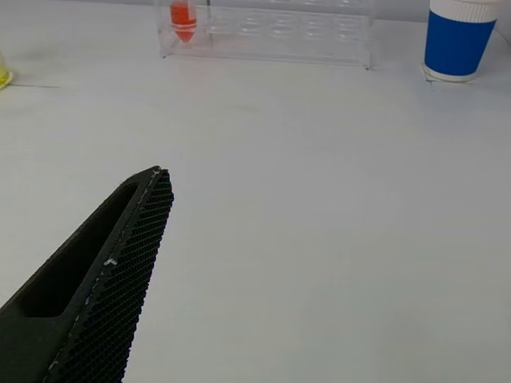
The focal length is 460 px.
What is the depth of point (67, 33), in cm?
55.9
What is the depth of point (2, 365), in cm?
6.7
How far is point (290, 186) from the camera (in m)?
0.345
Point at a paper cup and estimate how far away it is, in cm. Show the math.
Position in the image: (463, 15)
Opposite edges: (428, 27), (490, 33)
Apparent span = √((490 − 428)² + (33 − 27)²) = 62 px
Physical span ≈ 6.3 cm
Depth = focal length × physical span ÷ apparent span = 460 × 6.3 ÷ 62 = 46.7 cm
